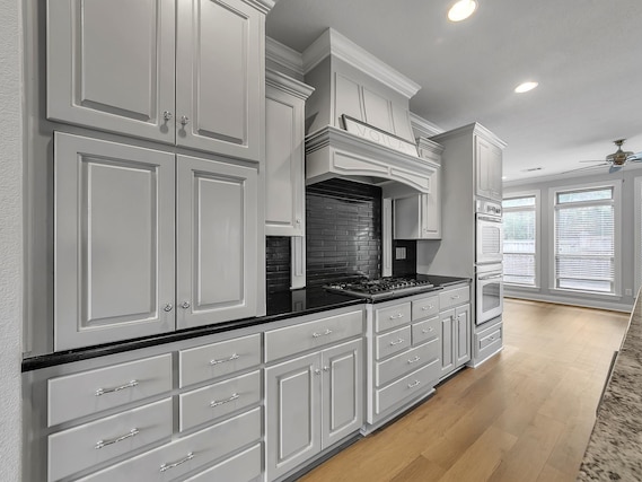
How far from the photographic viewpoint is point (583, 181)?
19.3 ft

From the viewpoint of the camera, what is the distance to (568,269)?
6.08 m

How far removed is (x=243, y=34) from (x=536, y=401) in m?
3.38

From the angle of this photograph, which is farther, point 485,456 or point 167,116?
point 485,456

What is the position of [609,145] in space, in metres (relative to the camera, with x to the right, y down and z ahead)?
(4.37, -1.45, 4.36)

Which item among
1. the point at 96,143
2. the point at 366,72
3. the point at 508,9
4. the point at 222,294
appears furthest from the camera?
the point at 366,72

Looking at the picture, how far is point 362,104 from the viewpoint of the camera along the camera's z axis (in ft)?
7.64

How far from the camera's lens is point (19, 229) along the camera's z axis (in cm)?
81

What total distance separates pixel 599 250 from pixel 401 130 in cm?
589

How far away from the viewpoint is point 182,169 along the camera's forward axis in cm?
124

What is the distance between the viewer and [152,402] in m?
1.14

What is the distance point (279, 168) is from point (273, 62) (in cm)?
100

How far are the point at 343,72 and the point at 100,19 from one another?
159 cm

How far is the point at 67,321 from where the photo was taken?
1.00 meters

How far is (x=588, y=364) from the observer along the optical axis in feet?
10.3

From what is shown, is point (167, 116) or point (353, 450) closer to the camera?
point (167, 116)

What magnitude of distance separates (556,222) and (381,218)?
5.41 metres

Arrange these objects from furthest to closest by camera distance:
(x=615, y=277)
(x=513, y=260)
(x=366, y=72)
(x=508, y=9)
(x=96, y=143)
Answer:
(x=513, y=260) > (x=615, y=277) > (x=366, y=72) > (x=508, y=9) > (x=96, y=143)

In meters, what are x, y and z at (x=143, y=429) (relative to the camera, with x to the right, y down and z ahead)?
(-0.69, 0.73, 1.12)

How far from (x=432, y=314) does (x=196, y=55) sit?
2387mm

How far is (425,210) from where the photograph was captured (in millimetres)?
3021

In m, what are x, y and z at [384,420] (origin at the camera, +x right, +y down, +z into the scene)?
(0.46, 1.30, 2.09)
